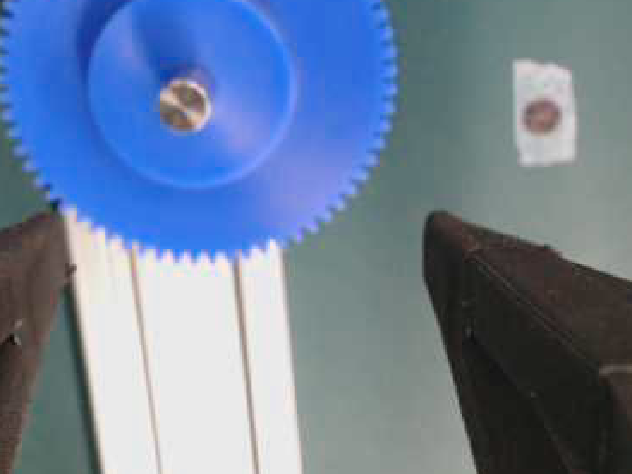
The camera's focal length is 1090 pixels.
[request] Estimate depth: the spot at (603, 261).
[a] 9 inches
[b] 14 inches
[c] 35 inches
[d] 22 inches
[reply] b
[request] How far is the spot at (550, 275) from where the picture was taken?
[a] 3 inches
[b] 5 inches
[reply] b
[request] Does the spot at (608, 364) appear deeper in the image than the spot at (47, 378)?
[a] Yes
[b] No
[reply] b
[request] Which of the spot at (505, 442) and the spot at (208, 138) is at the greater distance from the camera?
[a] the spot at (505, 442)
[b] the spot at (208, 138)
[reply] b
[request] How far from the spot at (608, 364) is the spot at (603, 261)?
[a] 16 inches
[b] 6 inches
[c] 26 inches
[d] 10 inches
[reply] d
